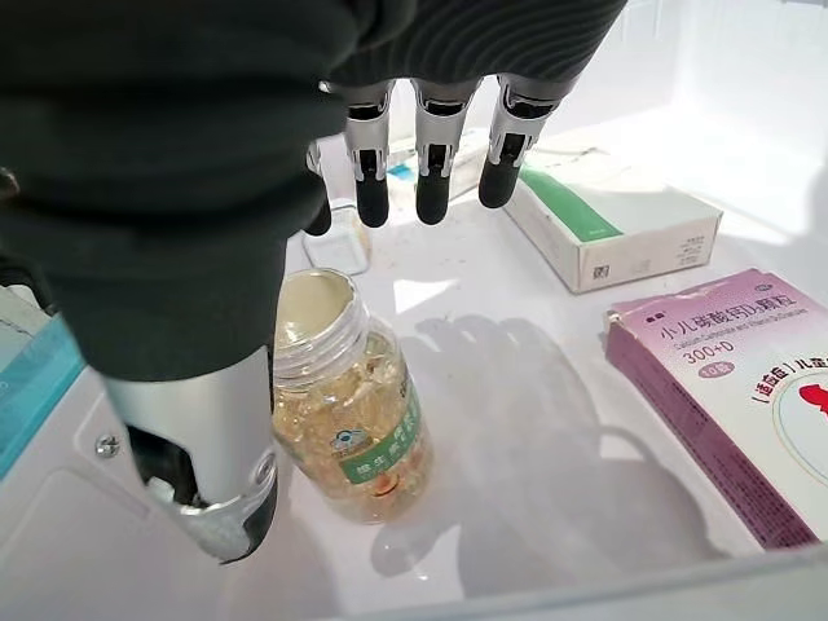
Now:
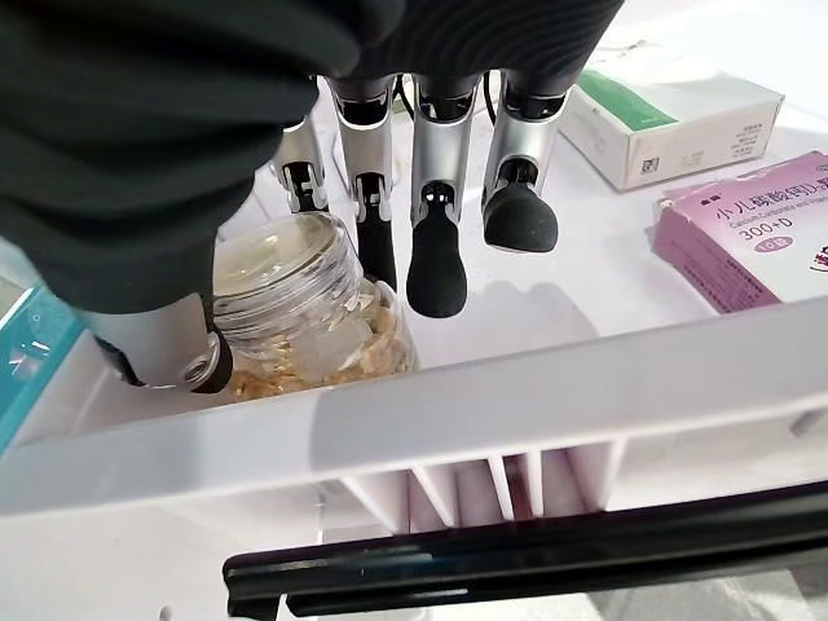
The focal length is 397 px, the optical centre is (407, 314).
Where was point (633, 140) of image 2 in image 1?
[582, 250]
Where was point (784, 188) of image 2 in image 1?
[725, 308]
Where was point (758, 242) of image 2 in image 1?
[701, 366]
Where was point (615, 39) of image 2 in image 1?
[568, 143]
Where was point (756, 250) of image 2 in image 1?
[699, 375]
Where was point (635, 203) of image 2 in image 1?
[589, 307]
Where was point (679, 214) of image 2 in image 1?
[627, 330]
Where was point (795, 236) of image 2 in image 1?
[736, 361]
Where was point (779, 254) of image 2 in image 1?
[722, 380]
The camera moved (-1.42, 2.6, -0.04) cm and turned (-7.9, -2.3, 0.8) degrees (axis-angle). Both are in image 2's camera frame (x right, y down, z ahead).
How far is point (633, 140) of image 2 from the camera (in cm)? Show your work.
In image 1: (582, 250)
Lens distortion: small
Corrected for the turn = (582, 250) rotated by (7.9, 2.3, -0.8) degrees = (606, 188)
Shift in y = 188 - 140 = 48 px
Pixels from centre = 188 - 314 = -126 px
Depth = (focal length * move down - pixels from centre * move ahead) / shift = (397 * 2.6 - (-126) * (-0.04)) / 48 = (1032.2 - 5.04) / 48 = 1027.16 / 48 = 21.4 cm
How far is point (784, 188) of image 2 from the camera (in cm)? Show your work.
In image 1: (725, 308)
Lens distortion: small
Corrected for the turn = (725, 308) rotated by (7.9, 2.3, -0.8) degrees = (756, 247)
Shift in y = 247 - 188 = 59 px
Pixels from centre = 247 - 314 = -67 px
Depth = (focal length * move down - pixels from centre * move ahead) / shift = (397 * 2.6 - (-67) * (-0.04)) / 59 = (1032.2 - 2.68) / 59 = 1029.52 / 59 = 17.4 cm
